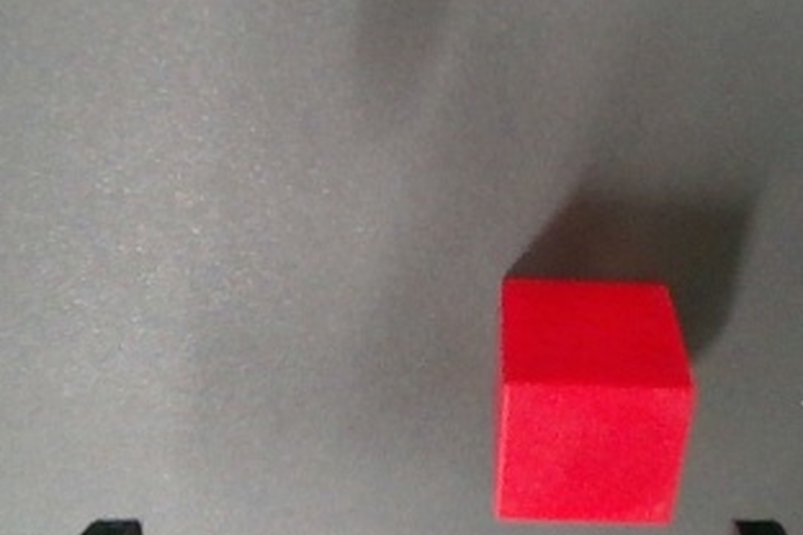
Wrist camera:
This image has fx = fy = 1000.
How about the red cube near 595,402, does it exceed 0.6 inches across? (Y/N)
Y.
